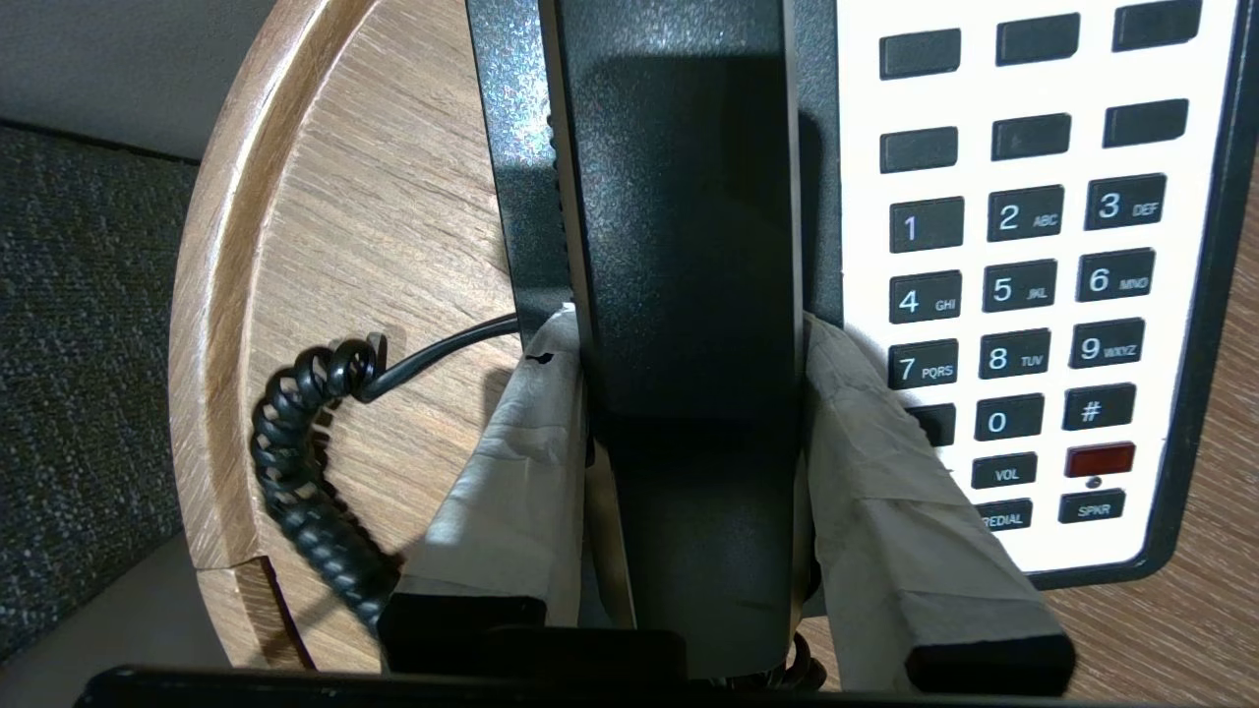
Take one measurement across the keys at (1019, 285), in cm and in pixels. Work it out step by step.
True size ≈ 1.5 cm
Edge pixels: (984, 290), (1054, 281)
Size in pixels = √((1054 - 984)² + (290 - 281)²) = 71 px
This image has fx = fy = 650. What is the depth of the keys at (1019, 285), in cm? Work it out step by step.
Distance = focal length × true size / size in pixels = 650 × 1.5 / 71 = 13.7 cm
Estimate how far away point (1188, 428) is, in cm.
14.8
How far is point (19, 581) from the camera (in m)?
0.28
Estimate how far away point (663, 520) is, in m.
0.09
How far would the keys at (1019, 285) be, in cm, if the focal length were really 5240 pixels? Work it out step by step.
Distance = focal length × true size / size in pixels = 5240 × 1.5 / 71 = 110.7 cm
